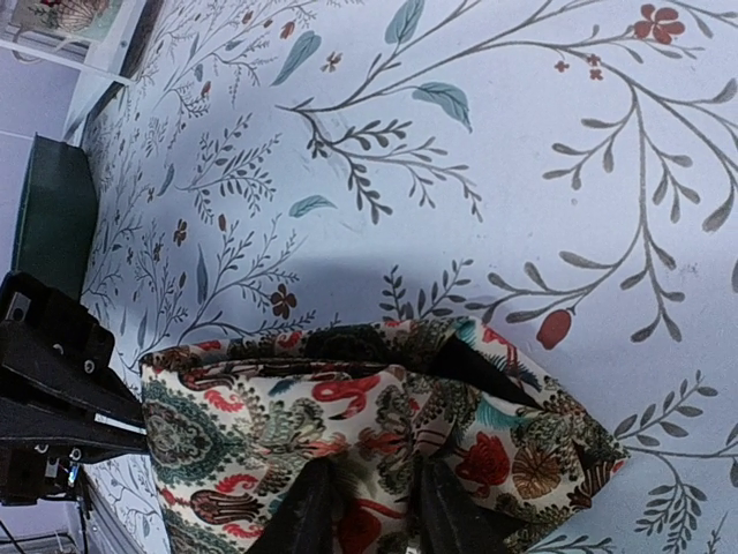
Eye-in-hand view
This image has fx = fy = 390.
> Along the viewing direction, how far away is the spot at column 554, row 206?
It's about 0.095 m away.
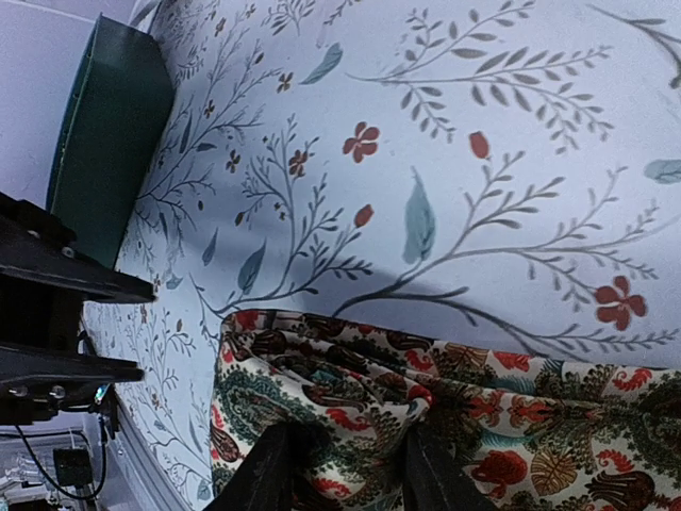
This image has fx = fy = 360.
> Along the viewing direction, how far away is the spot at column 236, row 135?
It's about 0.196 m away.
